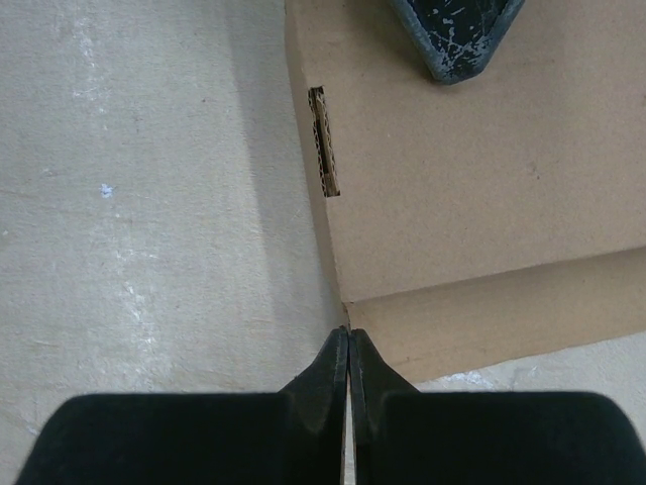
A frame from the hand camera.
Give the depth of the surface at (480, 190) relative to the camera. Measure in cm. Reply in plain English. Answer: The surface at (480, 190) appears at a camera distance of 12.6 cm.
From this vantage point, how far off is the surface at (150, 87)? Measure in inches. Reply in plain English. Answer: In this image, the depth of the surface at (150, 87) is roughly 6.5 in.
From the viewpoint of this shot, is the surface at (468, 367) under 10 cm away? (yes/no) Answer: no
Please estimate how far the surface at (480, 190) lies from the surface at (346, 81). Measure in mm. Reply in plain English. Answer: The segment joining the surface at (480, 190) and the surface at (346, 81) has a length of 49 mm.
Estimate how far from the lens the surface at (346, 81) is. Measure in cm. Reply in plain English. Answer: The distance from the camera to the surface at (346, 81) is 12.1 cm.
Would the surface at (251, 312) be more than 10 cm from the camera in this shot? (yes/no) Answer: yes
